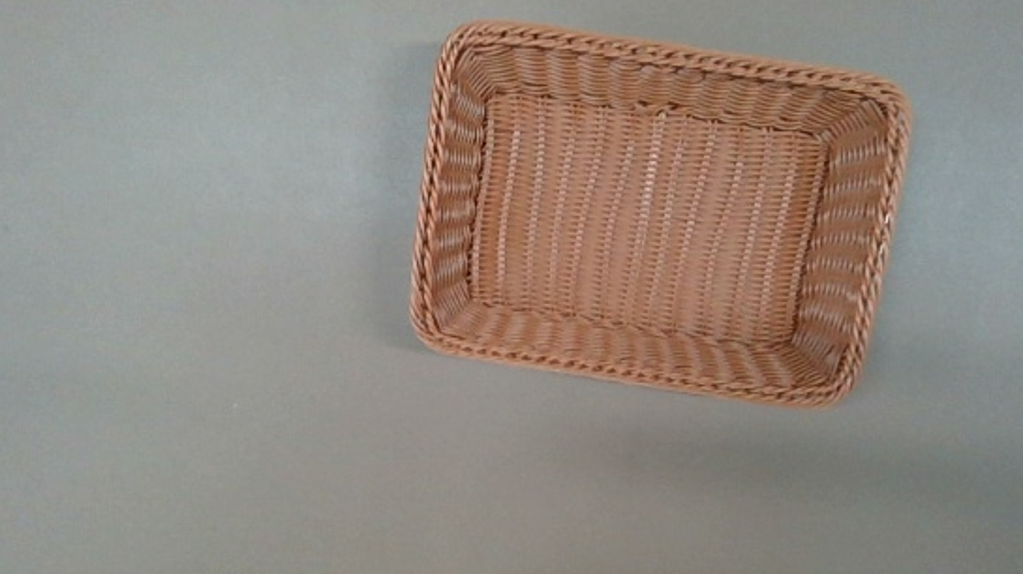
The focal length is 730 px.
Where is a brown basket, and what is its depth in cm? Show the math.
Location: (654, 214)
Edge pixels: (424, 181), (886, 248)
Span in the image = √((886 − 424)² + (248 − 181)²) = 467 px
Real span ≈ 34.2 cm
Distance from the camera = focal length × real span / span in the image = 730 × 34.2 / 467 = 53.5 cm
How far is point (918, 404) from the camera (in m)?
0.607
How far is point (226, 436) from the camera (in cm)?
63.8
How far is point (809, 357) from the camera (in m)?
0.578
